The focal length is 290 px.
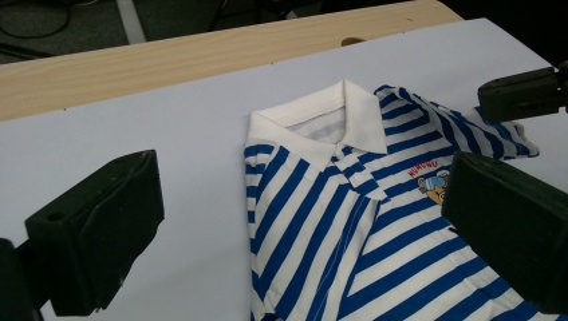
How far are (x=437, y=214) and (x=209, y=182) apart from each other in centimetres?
18.9

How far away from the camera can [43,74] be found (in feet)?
0.941

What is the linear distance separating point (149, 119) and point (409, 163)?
23.7cm

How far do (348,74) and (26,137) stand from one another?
0.994 ft

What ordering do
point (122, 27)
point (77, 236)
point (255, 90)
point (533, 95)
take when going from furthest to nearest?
1. point (122, 27)
2. point (255, 90)
3. point (533, 95)
4. point (77, 236)

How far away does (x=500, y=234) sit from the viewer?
71 mm

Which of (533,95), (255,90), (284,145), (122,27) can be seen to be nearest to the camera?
(533,95)

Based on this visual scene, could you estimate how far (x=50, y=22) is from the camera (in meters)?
1.206

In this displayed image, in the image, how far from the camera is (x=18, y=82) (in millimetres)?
277

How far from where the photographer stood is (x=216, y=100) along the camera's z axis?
0.904 ft

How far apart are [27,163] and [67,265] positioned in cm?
21.6

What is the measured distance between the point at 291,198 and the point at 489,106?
151mm

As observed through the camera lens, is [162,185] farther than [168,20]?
No

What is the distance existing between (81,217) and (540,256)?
0.095m

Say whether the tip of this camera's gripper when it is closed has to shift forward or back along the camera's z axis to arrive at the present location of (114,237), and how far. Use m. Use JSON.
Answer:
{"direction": "back", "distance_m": 0.047}

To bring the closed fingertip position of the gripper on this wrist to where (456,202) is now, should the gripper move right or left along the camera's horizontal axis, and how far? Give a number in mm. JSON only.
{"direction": "right", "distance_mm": 40}

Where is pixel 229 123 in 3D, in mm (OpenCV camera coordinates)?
(-48, -33, 263)

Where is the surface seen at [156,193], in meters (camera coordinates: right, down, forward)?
(-0.037, 0.010, 0.084)

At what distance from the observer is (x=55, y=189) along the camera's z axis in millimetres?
205

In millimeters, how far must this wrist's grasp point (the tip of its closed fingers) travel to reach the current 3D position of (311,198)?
114

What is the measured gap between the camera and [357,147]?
0.259m

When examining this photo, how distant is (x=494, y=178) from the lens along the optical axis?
7.2 centimetres

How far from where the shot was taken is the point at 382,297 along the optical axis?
0.199m

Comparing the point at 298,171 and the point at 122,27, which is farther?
the point at 122,27

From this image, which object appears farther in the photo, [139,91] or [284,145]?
[139,91]

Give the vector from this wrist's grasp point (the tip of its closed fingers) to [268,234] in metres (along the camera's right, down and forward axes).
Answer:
(-0.020, 0.044, 0.083)

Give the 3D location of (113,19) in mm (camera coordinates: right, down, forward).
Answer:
(-751, -624, 1275)
